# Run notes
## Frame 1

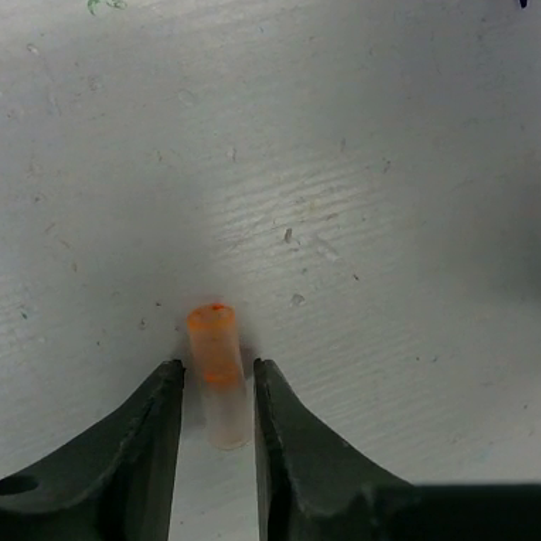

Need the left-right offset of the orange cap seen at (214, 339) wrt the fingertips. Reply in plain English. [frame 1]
0.3 centimeters left to line up with the orange cap seen at (214, 339).
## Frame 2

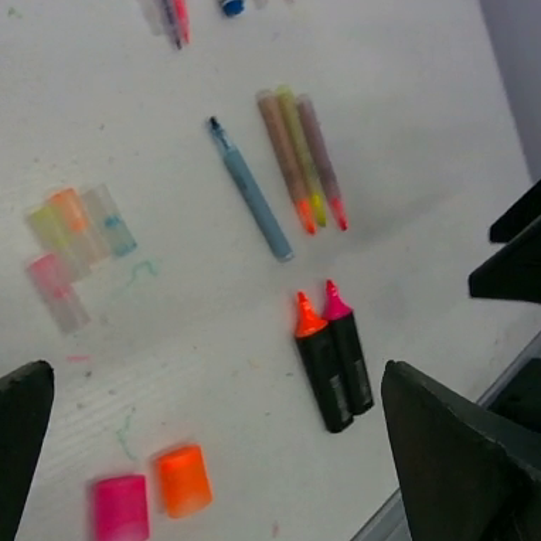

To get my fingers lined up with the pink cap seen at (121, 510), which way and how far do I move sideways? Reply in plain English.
Roughly 5.7 centimeters left for the pink cap seen at (121, 510).
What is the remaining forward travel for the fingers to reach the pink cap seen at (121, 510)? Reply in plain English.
The pink cap seen at (121, 510) is 1.4 centimeters ahead.
